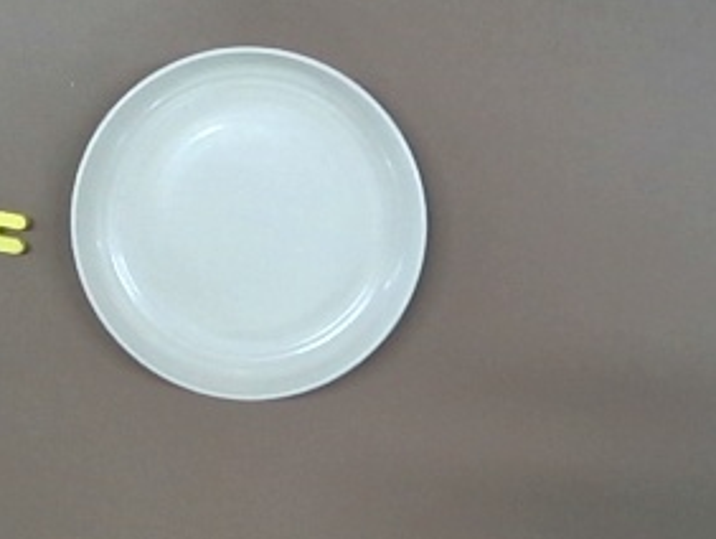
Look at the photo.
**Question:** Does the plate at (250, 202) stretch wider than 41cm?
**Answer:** no

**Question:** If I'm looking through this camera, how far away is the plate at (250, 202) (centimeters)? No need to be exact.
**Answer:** 57

